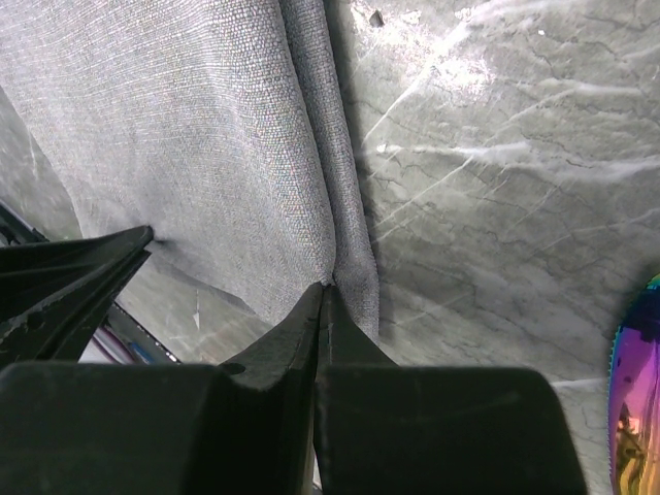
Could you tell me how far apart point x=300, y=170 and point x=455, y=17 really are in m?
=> ~0.062 m
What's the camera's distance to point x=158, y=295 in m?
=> ~0.324 m
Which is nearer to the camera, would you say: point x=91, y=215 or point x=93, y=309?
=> point x=93, y=309
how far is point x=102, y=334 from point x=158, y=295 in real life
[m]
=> ~0.235 m
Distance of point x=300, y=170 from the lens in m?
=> ~0.132 m
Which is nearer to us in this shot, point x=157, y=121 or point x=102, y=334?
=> point x=157, y=121
